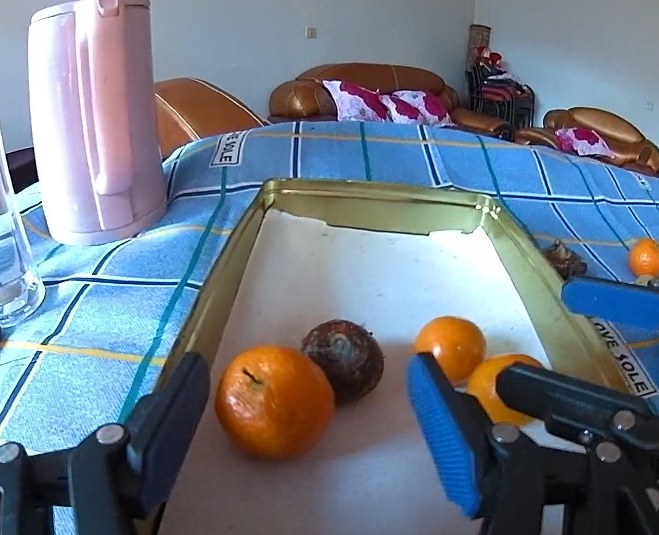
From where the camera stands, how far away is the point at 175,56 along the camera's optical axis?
1999 millimetres

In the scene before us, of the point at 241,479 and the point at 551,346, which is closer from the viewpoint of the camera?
the point at 241,479

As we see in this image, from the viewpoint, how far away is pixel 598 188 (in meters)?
0.416

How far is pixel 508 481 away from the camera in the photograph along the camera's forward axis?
5.7 centimetres

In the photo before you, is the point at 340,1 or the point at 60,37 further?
the point at 340,1

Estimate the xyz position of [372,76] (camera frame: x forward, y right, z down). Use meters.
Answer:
(2.784, 0.372, -1.553)

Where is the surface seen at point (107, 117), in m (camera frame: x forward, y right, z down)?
(0.221, -0.158, -0.108)

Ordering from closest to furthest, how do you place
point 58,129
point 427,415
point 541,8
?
point 427,415 → point 58,129 → point 541,8

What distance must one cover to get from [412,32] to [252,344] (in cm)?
389.0

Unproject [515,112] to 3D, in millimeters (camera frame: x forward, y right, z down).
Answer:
(3427, 2004, -1636)

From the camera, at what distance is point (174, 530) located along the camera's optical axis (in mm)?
109

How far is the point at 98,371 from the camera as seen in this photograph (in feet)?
0.587

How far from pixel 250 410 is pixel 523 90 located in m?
4.422

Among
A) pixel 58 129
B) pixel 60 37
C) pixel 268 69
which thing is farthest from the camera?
pixel 268 69

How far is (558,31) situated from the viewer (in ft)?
9.786

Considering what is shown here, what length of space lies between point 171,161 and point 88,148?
0.199 m

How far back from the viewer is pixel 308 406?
0.139 m

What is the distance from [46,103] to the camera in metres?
0.231

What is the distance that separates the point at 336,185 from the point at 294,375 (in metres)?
0.201

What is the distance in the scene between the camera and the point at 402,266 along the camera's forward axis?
0.928ft

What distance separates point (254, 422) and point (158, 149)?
31.3 centimetres

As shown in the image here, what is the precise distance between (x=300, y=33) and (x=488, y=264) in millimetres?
2855

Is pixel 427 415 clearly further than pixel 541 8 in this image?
No
